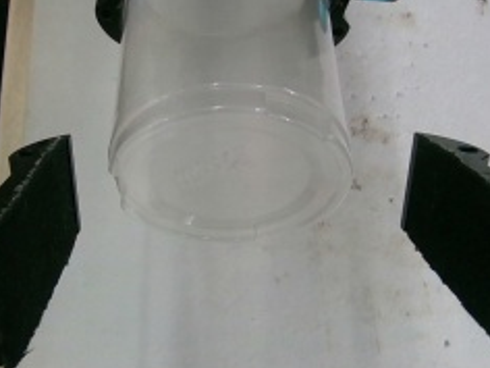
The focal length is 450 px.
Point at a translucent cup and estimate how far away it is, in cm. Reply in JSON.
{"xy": [231, 167], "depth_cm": 10.8}
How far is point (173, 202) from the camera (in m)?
0.117
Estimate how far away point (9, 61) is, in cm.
23.2
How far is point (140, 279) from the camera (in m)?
0.206
